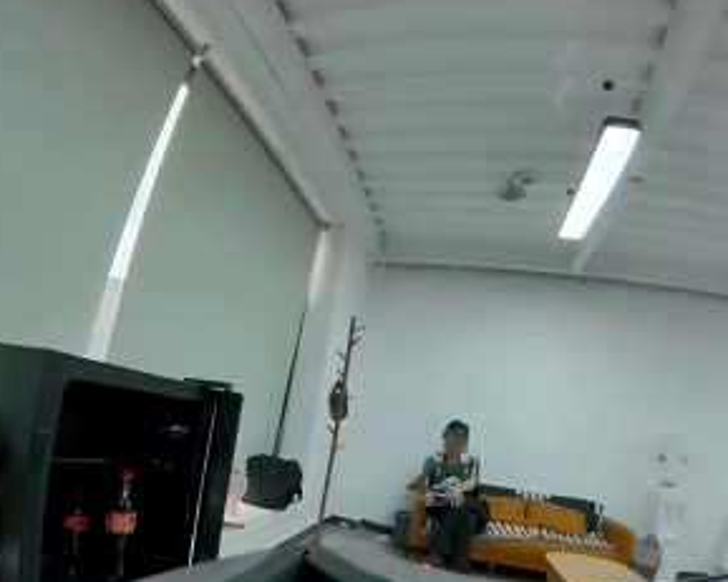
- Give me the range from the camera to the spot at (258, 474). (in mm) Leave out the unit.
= 2112
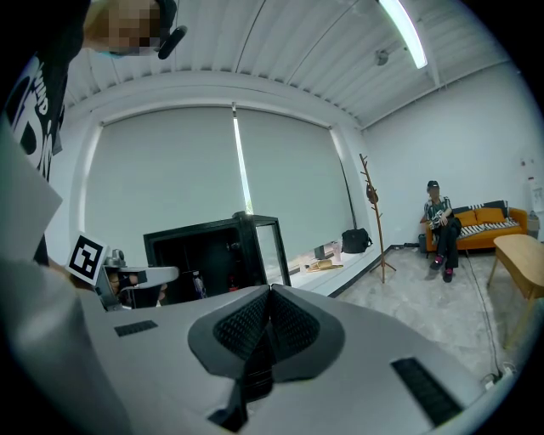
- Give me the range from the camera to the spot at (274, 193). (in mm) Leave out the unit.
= 1366
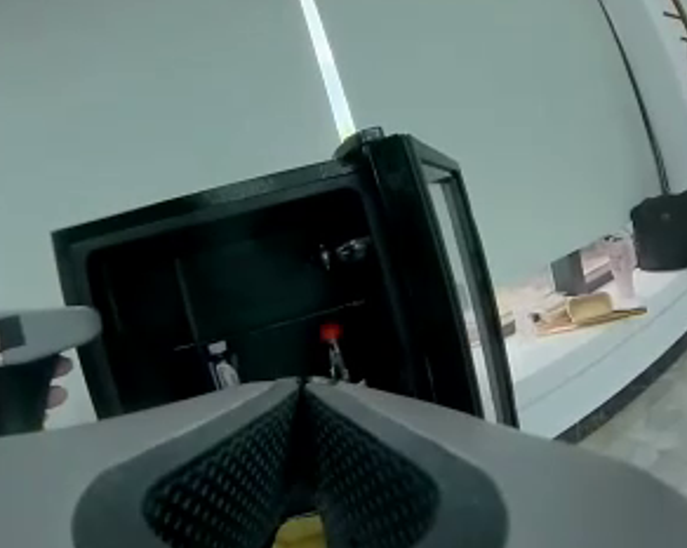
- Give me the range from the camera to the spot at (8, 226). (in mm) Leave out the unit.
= 864
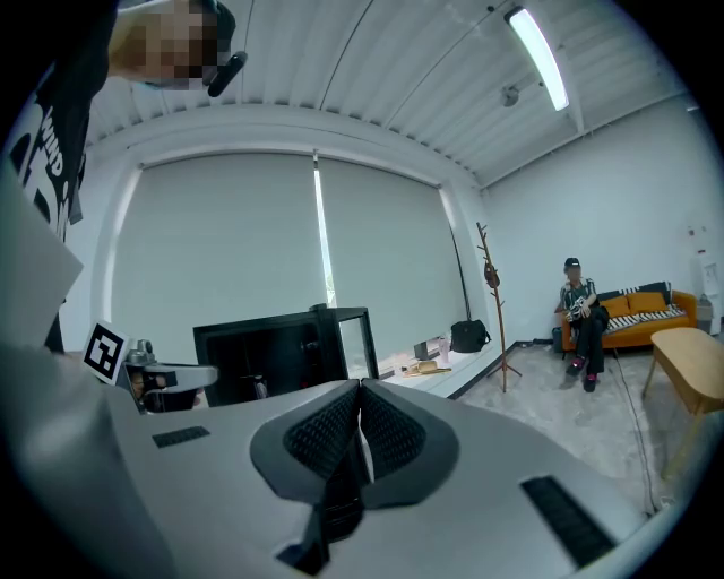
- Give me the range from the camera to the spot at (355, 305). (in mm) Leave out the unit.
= 1327
